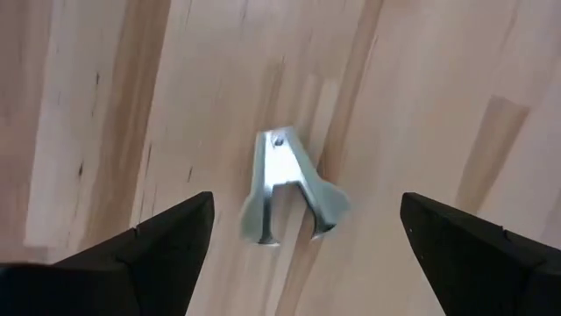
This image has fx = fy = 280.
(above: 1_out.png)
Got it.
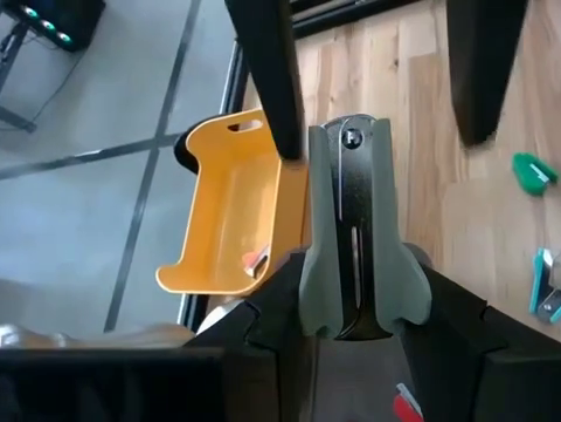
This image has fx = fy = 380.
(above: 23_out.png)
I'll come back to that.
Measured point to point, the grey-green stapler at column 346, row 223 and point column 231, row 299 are 35.6 cm apart.
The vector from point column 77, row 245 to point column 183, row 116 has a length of 90.6 cm.
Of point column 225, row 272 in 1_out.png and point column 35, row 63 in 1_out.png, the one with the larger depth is point column 225, row 272 in 1_out.png.
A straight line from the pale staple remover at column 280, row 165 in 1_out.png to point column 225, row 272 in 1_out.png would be 7.0 cm long.
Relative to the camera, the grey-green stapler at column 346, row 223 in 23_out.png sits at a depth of 9.1 cm.
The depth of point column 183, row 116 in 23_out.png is 210.8 cm.
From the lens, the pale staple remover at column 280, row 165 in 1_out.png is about 13.3 cm away.
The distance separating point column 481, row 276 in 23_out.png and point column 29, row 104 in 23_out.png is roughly 375.8 cm.
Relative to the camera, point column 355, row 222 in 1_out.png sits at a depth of 16.8 cm.
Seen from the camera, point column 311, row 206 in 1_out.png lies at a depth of 13.3 cm.
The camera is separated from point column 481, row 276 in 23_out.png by 31.7 cm.
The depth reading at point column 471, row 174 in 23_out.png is 35.5 cm.
